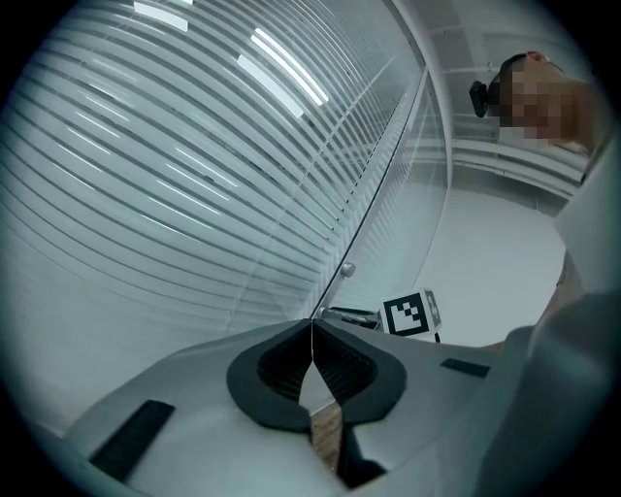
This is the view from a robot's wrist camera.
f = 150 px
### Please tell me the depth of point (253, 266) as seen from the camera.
8 in

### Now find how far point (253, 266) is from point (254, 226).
2 in

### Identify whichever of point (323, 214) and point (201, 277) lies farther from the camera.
Point (323, 214)

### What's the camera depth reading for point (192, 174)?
5 in

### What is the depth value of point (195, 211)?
5 in

